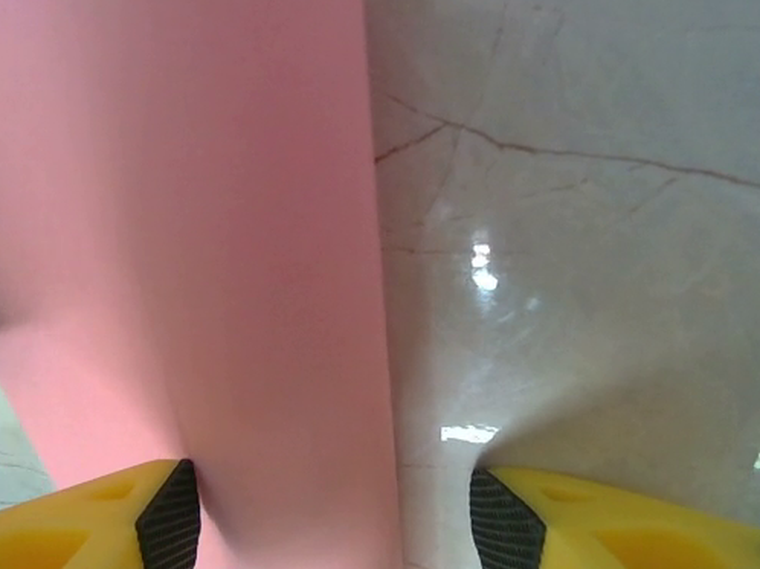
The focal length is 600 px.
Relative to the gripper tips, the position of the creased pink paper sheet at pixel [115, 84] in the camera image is higher.
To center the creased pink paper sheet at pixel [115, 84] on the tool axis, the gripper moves 1.1 inches left and 2.4 inches up.
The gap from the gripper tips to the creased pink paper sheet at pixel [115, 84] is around 2.6 inches.
